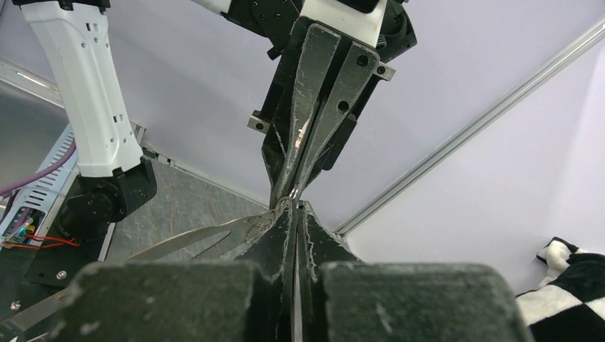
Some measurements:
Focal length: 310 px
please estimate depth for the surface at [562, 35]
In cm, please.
77.6cm.
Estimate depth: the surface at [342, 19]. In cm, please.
20.5cm.
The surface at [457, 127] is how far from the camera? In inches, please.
35.8in.
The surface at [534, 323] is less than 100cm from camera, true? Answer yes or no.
Yes.
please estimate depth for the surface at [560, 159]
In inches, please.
28.8in.
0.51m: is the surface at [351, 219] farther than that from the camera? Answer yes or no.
Yes.
